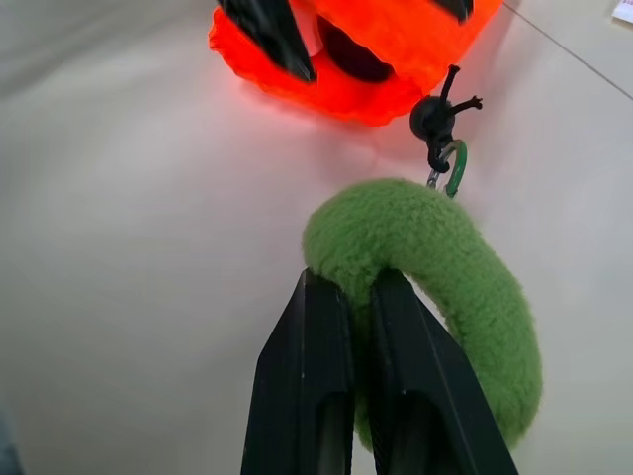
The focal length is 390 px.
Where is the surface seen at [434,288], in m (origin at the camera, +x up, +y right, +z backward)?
(-0.011, 0.026, -0.083)

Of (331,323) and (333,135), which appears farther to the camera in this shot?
(333,135)

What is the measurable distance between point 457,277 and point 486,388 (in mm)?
23

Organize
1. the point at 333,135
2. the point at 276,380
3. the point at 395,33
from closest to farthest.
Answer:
the point at 276,380 → the point at 395,33 → the point at 333,135

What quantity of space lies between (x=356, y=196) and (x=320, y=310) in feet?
0.085

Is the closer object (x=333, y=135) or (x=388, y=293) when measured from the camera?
(x=388, y=293)

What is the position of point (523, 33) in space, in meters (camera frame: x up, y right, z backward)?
(0.154, 0.160, -0.292)

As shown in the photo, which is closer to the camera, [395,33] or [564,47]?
[395,33]

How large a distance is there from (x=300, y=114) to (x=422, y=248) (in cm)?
18.6

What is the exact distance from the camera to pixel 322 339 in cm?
6.5

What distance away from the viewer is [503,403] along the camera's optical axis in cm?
7.9

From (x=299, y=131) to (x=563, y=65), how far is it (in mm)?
202

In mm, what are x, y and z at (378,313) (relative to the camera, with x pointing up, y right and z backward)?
(-14, 12, -71)

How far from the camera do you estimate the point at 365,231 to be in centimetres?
7.8

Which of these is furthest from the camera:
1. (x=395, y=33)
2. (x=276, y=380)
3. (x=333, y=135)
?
(x=333, y=135)

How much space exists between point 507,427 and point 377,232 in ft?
0.159

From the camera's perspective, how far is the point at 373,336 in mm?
72

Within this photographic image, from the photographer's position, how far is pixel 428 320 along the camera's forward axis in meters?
0.071

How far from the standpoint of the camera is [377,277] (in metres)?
0.078

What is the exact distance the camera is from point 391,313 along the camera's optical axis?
7.0 cm

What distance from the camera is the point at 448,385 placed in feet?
0.200

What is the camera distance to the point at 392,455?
2.59 inches
